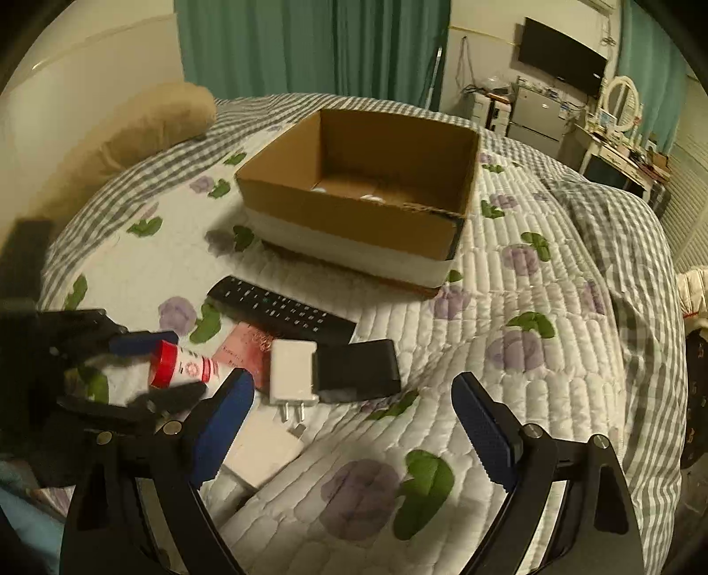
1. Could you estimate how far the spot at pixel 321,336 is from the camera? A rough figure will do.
About 236 mm
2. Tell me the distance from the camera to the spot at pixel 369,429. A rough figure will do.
About 167 mm
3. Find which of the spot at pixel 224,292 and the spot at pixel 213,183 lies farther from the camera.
The spot at pixel 213,183
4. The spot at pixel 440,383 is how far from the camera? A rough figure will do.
About 187 mm
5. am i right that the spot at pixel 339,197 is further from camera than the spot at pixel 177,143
No
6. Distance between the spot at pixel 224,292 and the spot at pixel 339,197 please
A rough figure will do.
About 147 mm
